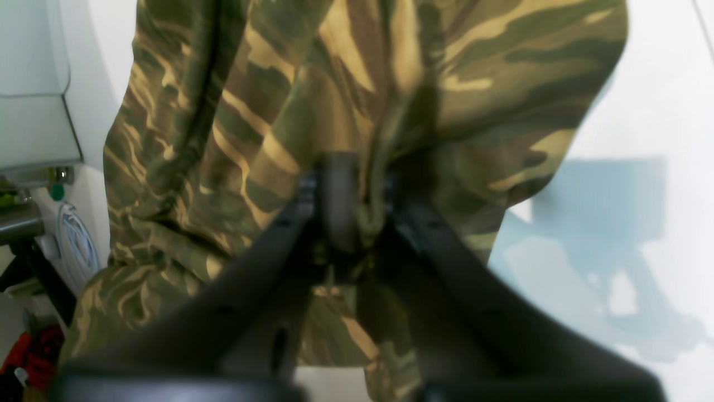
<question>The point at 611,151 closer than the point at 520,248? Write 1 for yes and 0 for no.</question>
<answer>1</answer>
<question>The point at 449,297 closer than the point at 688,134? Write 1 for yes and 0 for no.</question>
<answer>1</answer>
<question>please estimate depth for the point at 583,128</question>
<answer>11.5 centimetres</answer>
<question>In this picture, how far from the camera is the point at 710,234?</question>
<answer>10.5 centimetres</answer>
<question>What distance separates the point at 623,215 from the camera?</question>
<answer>11.8 centimetres</answer>
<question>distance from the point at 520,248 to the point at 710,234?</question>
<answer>6.2 centimetres</answer>
